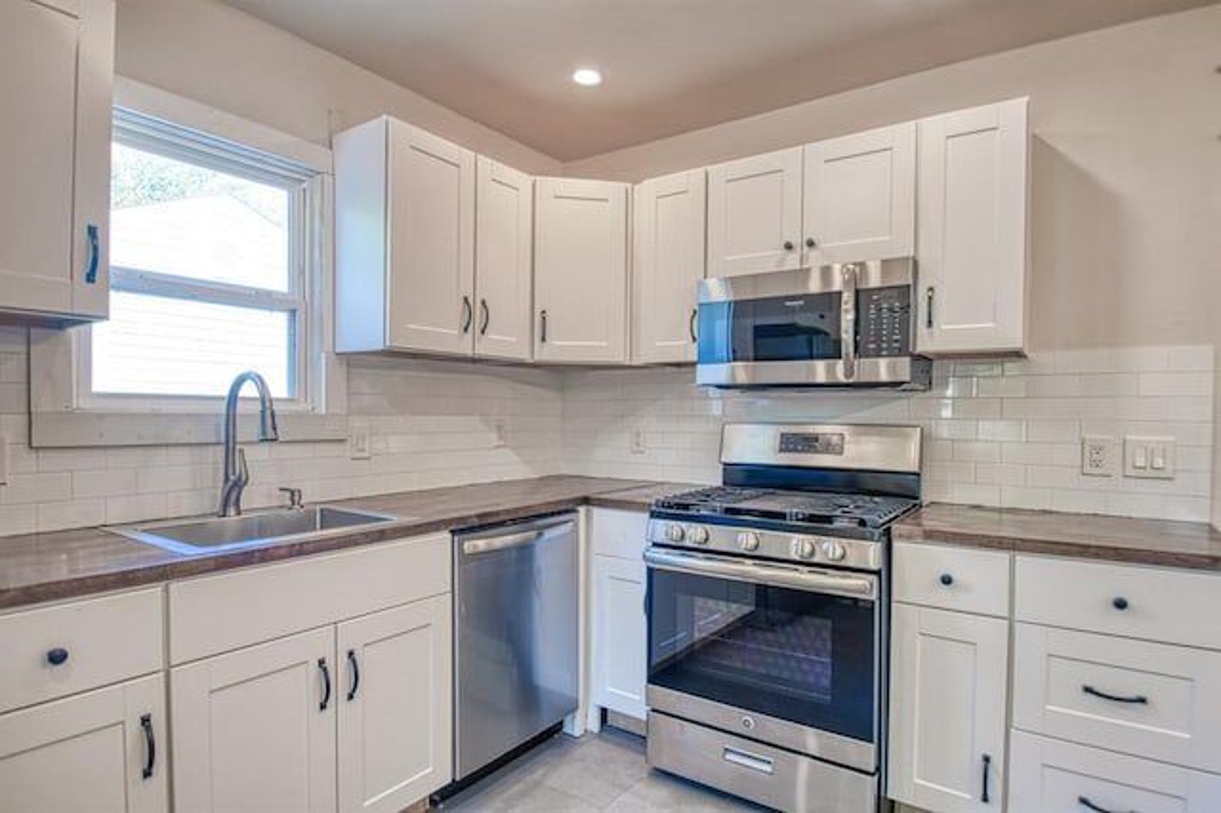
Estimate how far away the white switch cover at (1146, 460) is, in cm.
219.5
